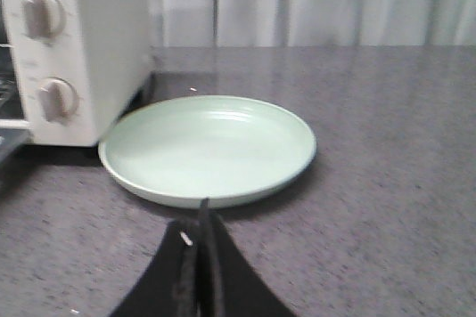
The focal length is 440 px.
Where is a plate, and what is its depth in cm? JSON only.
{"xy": [231, 150], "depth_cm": 43.3}
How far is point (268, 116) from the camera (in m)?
0.462
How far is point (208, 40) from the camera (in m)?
0.762
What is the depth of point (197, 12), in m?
0.741
